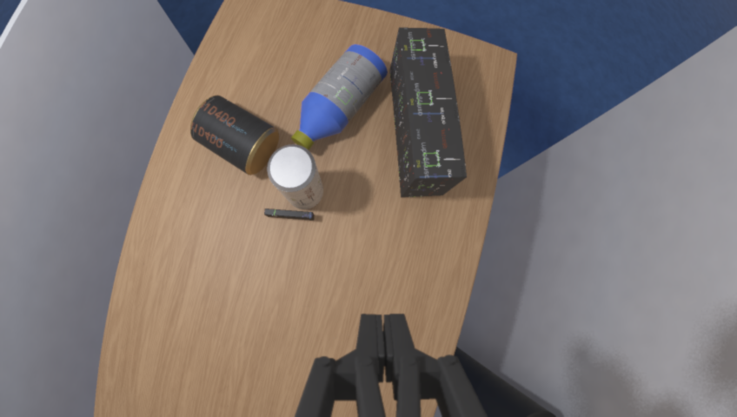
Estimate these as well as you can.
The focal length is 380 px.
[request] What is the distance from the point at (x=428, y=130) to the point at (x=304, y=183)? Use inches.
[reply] approximately 6 in
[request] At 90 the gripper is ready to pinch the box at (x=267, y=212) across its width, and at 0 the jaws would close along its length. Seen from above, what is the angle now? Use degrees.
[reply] approximately 4 degrees
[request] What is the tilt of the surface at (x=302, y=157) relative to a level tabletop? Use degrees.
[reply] approximately 1 degree
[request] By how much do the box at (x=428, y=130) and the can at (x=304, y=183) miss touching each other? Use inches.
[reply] approximately 4 in
